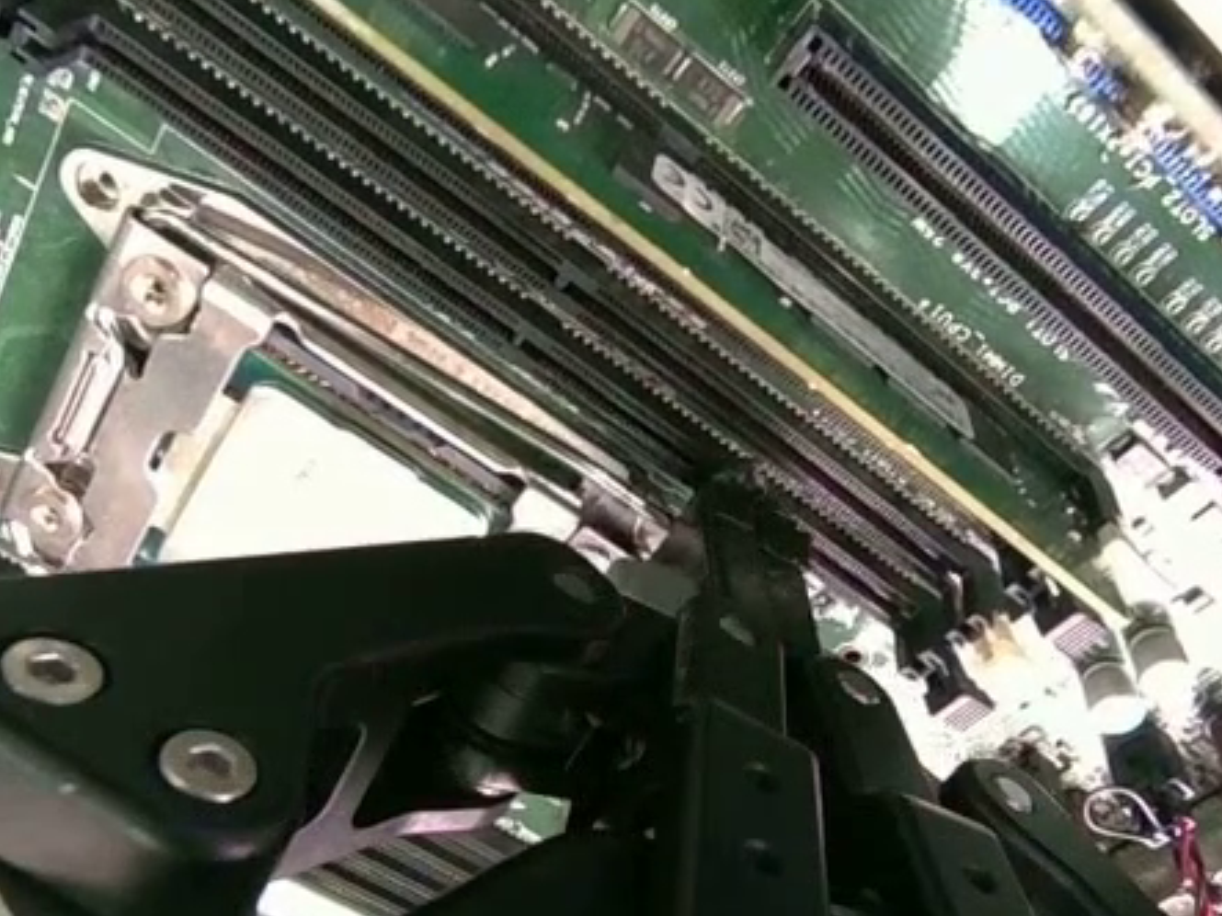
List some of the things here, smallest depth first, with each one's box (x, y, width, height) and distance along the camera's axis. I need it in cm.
- black memory slot: [30, 3, 908, 610]; 13.8 cm
- cylindrical capacitor: [1128, 621, 66, 91]; 16.2 cm
- cylindrical capacitor: [1081, 657, 67, 80]; 16.6 cm

